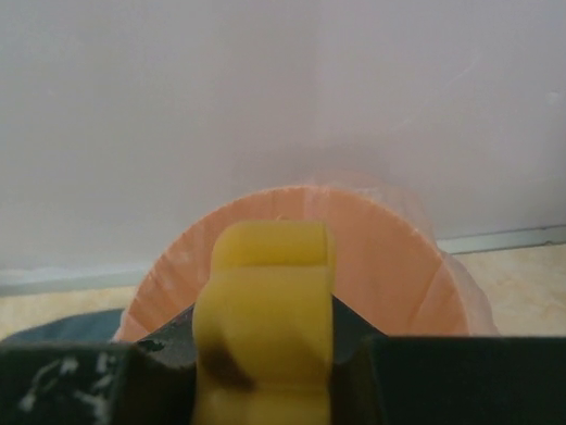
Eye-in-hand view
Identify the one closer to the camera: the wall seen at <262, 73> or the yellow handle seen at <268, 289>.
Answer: The closer one is the yellow handle.
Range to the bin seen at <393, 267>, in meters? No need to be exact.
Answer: Maybe 0.32 meters.
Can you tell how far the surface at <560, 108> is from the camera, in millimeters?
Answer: Somewhere near 371 millimeters.
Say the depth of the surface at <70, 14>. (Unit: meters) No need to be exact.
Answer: It's about 0.30 meters away.
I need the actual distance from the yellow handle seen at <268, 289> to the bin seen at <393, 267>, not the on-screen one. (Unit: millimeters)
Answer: About 269 millimeters.
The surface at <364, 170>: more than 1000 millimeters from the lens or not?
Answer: Nope.
